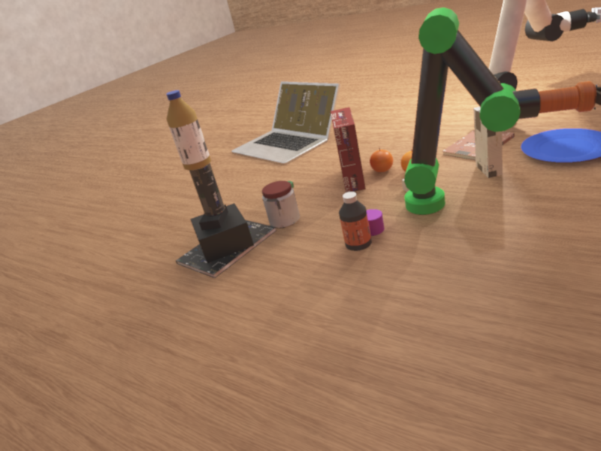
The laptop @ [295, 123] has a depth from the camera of 190.6 cm.
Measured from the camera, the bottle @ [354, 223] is 109.2 cm away.
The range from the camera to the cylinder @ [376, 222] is 115.0 cm.
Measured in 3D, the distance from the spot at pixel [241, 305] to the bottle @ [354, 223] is 30.8 cm.
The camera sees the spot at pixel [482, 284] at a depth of 93.5 cm.
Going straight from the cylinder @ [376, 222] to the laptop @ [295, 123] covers 87.4 cm.
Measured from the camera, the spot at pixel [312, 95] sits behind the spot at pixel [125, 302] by 69.5 cm.
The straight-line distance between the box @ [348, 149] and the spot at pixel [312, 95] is 59.8 cm.
